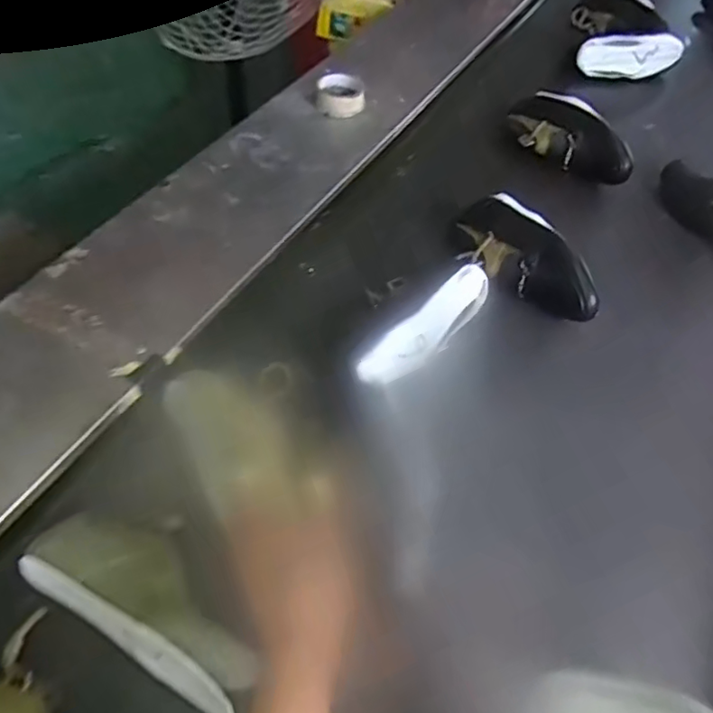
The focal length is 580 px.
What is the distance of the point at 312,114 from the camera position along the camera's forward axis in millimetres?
1003

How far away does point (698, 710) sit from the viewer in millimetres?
492

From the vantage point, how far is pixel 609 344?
0.778m

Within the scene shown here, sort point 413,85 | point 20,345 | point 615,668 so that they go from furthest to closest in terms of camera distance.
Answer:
point 413,85 > point 20,345 > point 615,668

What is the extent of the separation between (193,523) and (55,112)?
200.8 cm

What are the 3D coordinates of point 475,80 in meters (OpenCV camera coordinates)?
(0.241, -0.559, 1.175)

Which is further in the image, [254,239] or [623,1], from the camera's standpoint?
[623,1]

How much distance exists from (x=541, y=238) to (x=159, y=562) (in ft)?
2.044

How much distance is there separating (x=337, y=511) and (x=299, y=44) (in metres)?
1.246

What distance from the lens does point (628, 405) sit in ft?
2.347

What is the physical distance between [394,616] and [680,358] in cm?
48.4

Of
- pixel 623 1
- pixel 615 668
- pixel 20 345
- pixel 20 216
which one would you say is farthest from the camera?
pixel 20 216

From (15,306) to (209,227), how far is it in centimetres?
26.8

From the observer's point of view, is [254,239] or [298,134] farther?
[298,134]

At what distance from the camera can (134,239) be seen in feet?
2.600

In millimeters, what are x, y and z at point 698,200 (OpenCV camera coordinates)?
(554, -253, 940)

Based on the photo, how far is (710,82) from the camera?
3.983 ft

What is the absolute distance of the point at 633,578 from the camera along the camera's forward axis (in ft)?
2.006

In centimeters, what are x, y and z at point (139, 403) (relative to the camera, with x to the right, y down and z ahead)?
(-24.7, 5.4, 66.0)

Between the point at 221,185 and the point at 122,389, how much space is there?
0.375m

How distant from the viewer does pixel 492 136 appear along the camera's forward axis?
3.450 feet

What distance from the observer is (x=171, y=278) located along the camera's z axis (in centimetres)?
74.9
